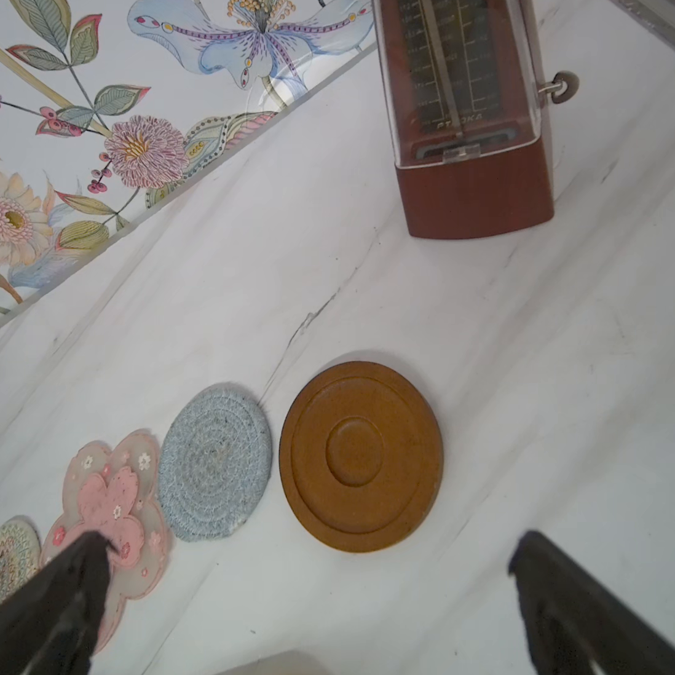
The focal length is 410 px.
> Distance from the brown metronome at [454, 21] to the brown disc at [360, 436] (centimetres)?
~21.4 cm
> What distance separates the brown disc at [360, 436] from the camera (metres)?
~0.266 m
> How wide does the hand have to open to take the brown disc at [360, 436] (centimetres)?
~10.7 cm
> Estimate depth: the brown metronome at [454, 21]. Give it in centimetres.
~18.6 cm
